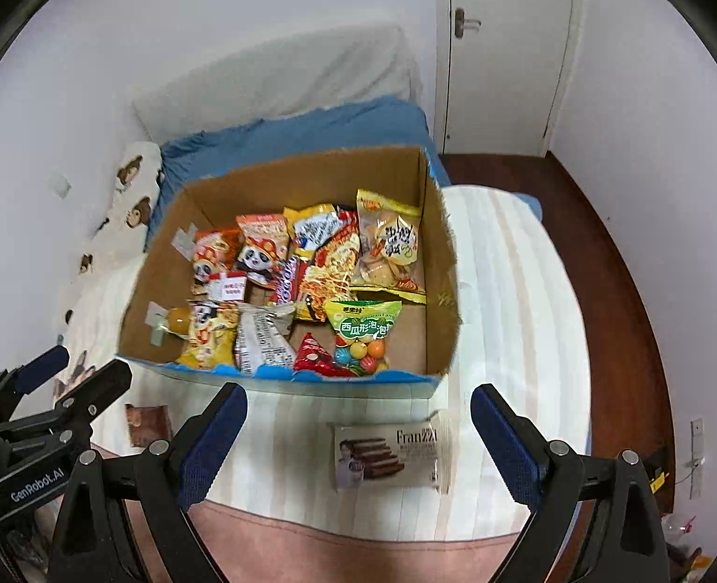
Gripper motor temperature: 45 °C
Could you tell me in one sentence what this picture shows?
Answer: A robot gripper's view of a cardboard box full of colourful snack packets sitting on a bed, with a couple more packets lying outside the box.
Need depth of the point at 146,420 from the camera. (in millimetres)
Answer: about 285 mm
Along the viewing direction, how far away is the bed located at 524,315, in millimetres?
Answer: about 287 mm
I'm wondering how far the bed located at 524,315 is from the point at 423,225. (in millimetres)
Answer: about 156 mm
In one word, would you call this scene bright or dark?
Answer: Bright
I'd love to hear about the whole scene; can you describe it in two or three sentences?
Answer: An open cardboard box holding assorted snack packets rests on a bed with pale striped bedding, and a Franzzi packet and a small brown packet lie in front of it. Dark gripper jaws reach in from the bottom of the view. Behind the bed are a blue cover, a pale headboard, white walls and a closed white door above a dark reddish-brown floor.
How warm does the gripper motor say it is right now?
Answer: 45 °C
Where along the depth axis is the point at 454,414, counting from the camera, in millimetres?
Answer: about 260 mm
